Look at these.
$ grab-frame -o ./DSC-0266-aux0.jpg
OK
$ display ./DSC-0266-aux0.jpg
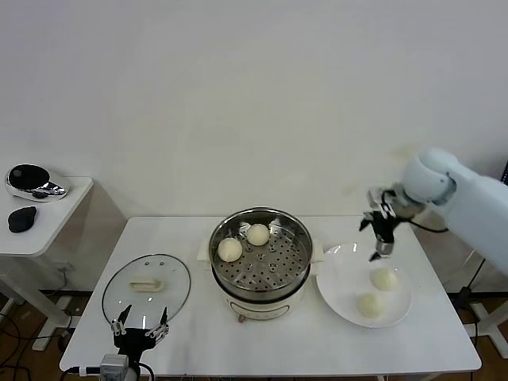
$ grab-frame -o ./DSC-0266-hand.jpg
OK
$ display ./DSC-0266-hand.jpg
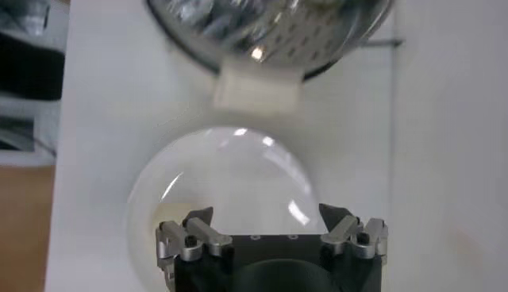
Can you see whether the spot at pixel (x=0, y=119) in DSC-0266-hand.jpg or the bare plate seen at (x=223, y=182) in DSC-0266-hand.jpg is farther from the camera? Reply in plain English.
It's the spot at pixel (x=0, y=119) in DSC-0266-hand.jpg.
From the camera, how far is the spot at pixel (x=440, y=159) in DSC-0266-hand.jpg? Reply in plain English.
The camera is 53.3 centimeters from the spot at pixel (x=440, y=159) in DSC-0266-hand.jpg.
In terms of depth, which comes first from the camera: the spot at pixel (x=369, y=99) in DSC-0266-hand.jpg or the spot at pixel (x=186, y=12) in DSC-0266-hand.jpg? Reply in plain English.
Looks like the spot at pixel (x=186, y=12) in DSC-0266-hand.jpg.
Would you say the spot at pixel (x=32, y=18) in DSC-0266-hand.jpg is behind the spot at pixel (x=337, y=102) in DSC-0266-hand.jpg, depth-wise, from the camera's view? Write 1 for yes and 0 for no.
1
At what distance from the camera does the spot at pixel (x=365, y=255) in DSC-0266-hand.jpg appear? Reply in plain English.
I'd estimate 14.3 centimeters.
